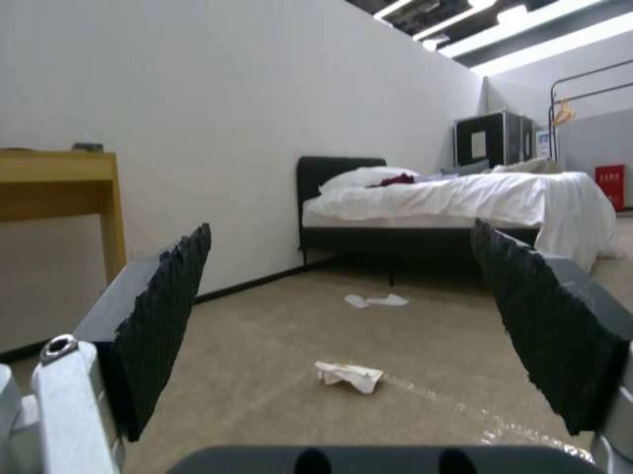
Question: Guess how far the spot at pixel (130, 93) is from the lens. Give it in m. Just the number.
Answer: 2.079

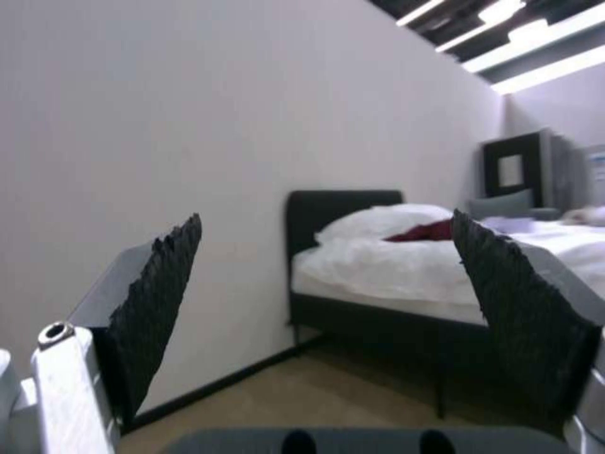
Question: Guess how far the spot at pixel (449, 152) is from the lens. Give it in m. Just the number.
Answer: 3.663

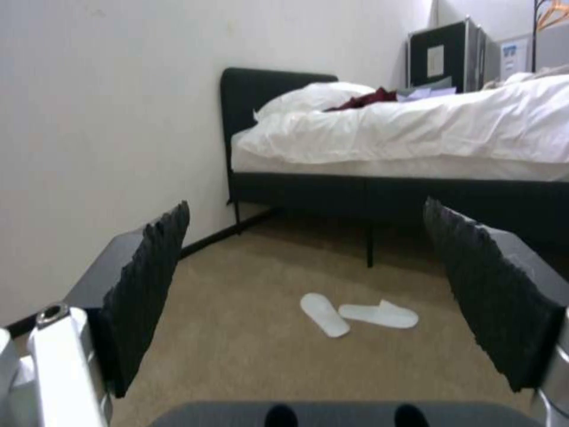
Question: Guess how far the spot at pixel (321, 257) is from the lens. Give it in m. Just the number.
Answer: 1.541

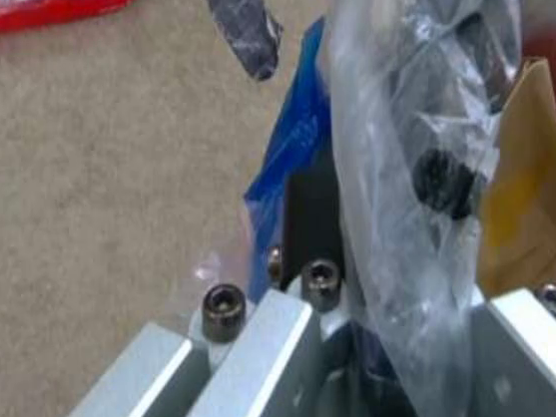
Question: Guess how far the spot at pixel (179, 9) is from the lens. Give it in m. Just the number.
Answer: 0.567

